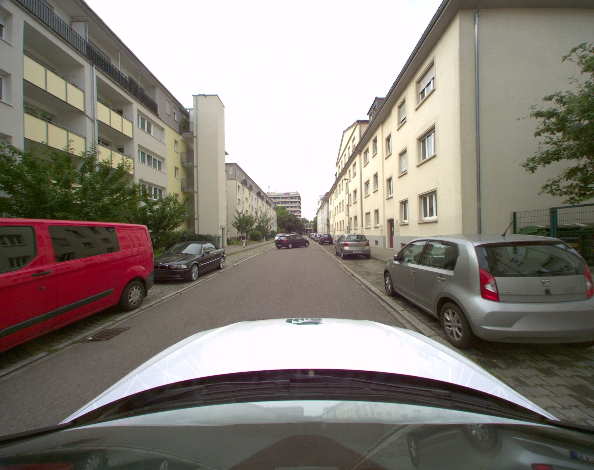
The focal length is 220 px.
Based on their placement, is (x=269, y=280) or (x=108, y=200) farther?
(x=108, y=200)

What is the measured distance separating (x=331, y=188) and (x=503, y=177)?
36.6 meters

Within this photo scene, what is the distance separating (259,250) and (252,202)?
36.6 meters

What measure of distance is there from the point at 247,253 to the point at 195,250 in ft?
27.9

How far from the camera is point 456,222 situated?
9.17 meters

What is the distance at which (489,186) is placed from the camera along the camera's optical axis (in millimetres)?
8839

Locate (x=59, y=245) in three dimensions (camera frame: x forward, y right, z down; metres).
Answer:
(3.47, -3.77, 0.18)

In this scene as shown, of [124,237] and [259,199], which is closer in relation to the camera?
[124,237]

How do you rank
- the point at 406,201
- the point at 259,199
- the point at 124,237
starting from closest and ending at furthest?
the point at 124,237 → the point at 406,201 → the point at 259,199

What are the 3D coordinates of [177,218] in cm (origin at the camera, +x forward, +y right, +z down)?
(1535, -856, -102)

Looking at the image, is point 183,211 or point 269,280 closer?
point 269,280

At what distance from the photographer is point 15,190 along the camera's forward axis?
26.7 feet

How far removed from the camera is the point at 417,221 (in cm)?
1211

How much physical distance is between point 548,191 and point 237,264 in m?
13.0

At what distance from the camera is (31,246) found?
9.90 feet

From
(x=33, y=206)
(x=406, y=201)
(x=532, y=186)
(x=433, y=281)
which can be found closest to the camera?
(x=433, y=281)

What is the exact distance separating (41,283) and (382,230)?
58.7ft

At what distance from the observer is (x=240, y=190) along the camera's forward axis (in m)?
46.2

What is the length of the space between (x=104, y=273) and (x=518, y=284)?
21.1 feet

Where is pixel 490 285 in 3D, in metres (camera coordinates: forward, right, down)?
(2.66, 2.26, 0.61)

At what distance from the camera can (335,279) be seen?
7.39 m

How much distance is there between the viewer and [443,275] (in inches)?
124

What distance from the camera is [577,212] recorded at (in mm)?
8770
